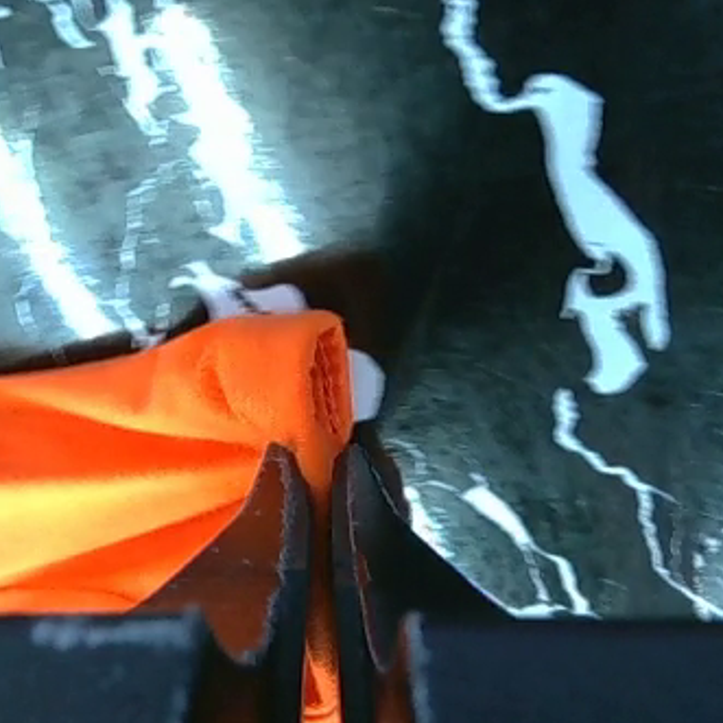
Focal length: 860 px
[request] Is the orange cloth near (49, 488) located at the right of the gripper, in this picture? Return a boolean.
[reply] false
